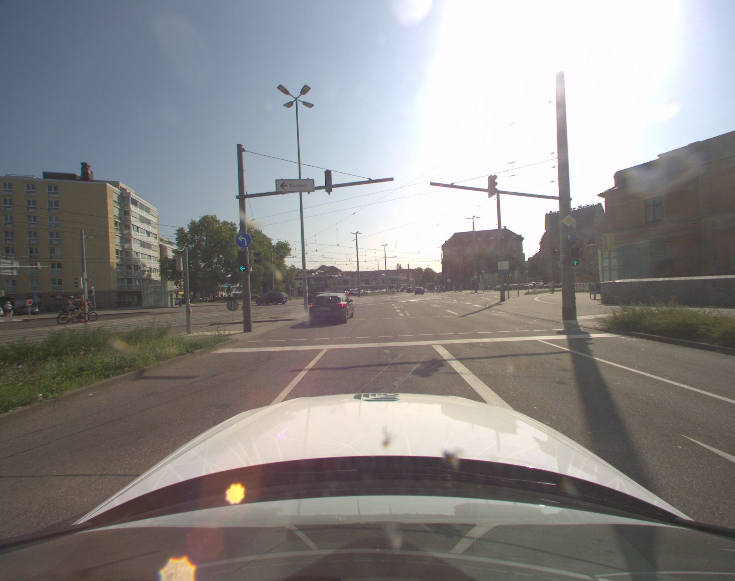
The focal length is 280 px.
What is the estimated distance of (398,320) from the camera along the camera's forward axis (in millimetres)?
13695

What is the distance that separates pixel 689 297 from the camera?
1387 centimetres

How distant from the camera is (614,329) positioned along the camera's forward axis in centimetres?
906

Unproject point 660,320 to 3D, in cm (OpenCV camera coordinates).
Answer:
(830, 89, 793)

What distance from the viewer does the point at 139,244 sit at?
190 ft

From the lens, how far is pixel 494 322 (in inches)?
485

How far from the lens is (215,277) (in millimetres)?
62135

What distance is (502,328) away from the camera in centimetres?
1026

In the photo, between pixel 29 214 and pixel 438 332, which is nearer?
pixel 438 332

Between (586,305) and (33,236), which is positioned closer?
(586,305)

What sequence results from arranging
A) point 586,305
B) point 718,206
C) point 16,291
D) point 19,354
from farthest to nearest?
point 16,291, point 718,206, point 586,305, point 19,354

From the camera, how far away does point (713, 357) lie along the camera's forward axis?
5664mm

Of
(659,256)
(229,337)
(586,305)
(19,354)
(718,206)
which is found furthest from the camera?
(718,206)

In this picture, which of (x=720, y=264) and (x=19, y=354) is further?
(x=720, y=264)

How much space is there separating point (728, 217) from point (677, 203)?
3768 mm

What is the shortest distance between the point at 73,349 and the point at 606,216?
4184cm

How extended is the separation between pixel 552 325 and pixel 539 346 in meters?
4.67

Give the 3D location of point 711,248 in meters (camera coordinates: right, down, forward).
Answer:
(29.25, -3.41, 23.75)

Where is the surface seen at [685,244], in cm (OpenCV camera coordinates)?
(2912, -408, 2557)

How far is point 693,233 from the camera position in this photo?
82.4ft

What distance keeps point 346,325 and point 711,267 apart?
108ft

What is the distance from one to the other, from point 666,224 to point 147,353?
1571 inches

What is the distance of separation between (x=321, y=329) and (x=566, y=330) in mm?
8942
